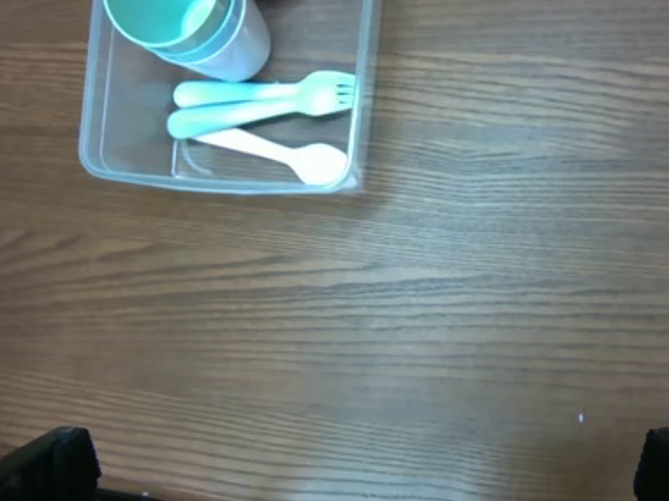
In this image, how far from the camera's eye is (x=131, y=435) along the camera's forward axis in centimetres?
46.8

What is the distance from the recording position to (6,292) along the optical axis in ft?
1.646

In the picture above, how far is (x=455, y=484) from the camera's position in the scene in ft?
1.338

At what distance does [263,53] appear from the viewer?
432mm

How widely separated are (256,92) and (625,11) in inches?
10.85

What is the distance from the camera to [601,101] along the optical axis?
0.397 m

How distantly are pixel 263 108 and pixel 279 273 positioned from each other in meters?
0.127

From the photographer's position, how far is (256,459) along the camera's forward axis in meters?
0.443

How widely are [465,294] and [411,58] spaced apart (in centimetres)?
18.2

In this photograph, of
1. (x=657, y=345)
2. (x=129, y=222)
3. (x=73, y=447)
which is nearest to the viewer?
(x=73, y=447)

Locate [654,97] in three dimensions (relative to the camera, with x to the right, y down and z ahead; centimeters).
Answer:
(22.4, -10.7, 39.0)

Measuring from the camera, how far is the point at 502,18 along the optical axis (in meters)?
0.416

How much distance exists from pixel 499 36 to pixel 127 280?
0.349m

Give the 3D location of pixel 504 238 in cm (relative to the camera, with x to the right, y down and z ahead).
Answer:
(12.3, -0.9, 40.9)

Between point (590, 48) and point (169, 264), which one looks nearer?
point (590, 48)

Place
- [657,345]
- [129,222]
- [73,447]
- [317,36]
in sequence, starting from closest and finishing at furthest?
[73,447]
[657,345]
[317,36]
[129,222]

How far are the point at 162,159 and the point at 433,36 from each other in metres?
0.230

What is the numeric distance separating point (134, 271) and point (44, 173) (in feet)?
0.398

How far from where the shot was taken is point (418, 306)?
42.0cm

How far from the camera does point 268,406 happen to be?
1.452 ft

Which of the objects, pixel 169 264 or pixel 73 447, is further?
pixel 169 264

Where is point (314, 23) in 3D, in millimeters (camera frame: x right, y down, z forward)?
(-15, -178, 448)

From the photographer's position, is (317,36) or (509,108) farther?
(317,36)
